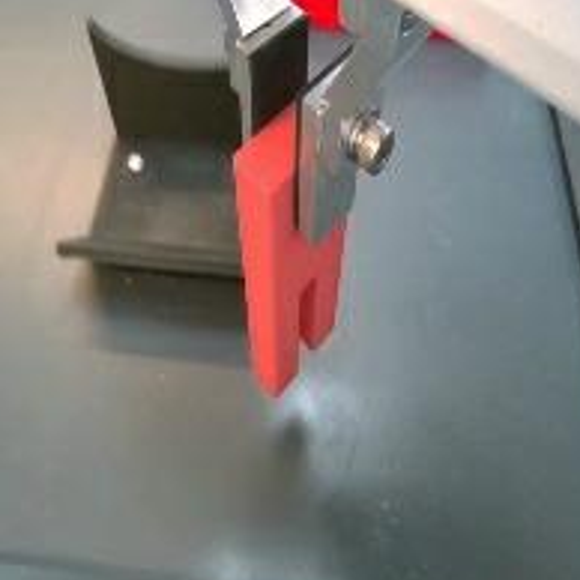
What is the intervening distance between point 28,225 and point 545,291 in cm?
34.3

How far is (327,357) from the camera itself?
0.280 meters

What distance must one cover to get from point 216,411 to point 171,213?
10.6 centimetres

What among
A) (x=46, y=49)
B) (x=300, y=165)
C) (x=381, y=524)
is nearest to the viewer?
(x=300, y=165)

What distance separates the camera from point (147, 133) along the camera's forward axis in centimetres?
32.9

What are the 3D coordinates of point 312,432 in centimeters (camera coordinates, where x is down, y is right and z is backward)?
(5.9, 1.2, -26.2)

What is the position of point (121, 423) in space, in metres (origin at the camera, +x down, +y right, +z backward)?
(0.056, -0.095, -0.259)

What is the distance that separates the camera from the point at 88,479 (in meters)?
0.247

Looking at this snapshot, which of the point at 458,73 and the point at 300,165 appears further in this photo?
the point at 458,73

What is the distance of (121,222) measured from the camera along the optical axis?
11.95 inches

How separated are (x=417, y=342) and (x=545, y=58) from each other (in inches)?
9.09

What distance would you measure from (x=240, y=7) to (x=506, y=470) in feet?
0.753

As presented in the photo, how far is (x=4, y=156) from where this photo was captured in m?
0.331

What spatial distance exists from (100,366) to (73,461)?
0.140 feet

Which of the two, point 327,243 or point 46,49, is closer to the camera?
point 327,243

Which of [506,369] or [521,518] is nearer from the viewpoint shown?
[521,518]

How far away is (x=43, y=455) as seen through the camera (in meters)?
0.250

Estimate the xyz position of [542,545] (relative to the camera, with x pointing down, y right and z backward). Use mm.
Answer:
(99, 130, -244)

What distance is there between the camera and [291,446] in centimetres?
25.8

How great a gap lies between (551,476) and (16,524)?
28.5cm

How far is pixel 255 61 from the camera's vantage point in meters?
0.129

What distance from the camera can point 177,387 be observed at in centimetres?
26.9

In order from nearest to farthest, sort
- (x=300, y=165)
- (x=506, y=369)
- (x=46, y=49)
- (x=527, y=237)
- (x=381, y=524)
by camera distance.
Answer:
(x=300, y=165) → (x=381, y=524) → (x=506, y=369) → (x=527, y=237) → (x=46, y=49)
